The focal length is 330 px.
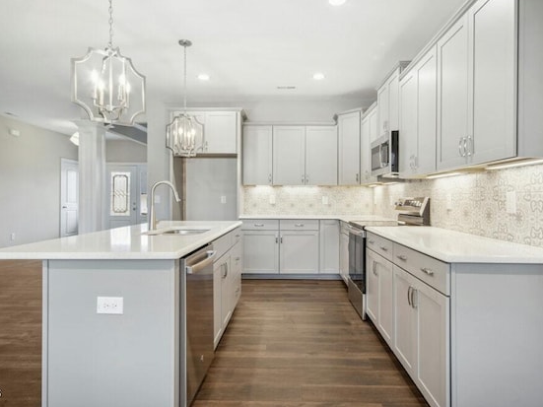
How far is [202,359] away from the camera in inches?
79.3

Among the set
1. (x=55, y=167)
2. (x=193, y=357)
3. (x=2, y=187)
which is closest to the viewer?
(x=193, y=357)

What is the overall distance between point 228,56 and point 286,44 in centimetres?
69

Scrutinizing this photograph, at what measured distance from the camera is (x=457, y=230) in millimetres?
2605

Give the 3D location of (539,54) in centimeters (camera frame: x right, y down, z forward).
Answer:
(126, -70, 152)

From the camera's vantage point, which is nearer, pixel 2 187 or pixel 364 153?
pixel 364 153

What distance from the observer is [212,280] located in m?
2.19

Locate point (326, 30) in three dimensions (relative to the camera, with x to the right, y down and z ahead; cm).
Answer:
(50, -158, 299)

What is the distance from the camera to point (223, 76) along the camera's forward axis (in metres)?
4.18

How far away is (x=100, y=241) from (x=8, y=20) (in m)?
2.51

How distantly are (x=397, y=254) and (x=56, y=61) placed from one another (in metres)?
4.22

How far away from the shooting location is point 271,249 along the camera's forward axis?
465 centimetres

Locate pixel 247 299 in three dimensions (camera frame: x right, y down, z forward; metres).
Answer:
(-0.26, 1.09, 3.80)

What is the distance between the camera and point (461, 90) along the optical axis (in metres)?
1.97

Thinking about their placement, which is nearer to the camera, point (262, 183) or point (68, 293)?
point (68, 293)

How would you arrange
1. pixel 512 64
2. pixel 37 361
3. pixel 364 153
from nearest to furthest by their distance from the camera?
pixel 512 64
pixel 37 361
pixel 364 153

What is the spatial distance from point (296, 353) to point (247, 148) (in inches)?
124

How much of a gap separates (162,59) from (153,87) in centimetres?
105

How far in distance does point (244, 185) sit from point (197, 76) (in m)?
1.65

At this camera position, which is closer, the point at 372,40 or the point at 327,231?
the point at 372,40

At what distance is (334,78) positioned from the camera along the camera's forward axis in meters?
4.18

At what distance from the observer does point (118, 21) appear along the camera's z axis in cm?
293

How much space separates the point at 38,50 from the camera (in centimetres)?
362
